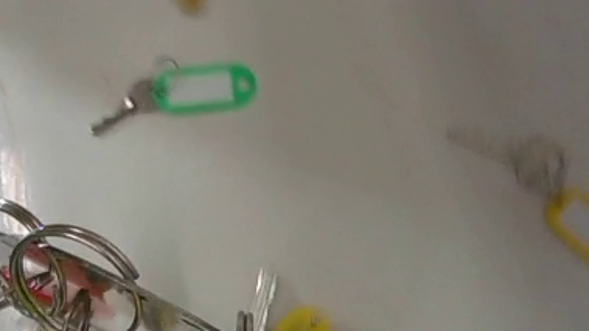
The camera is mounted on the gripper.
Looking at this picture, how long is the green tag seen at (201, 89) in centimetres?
Roughly 5 centimeters
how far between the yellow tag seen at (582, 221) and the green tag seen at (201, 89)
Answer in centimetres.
Roughly 18 centimeters
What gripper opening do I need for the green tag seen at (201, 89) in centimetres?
Roughly 2 centimeters
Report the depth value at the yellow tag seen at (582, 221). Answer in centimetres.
Roughly 26 centimeters
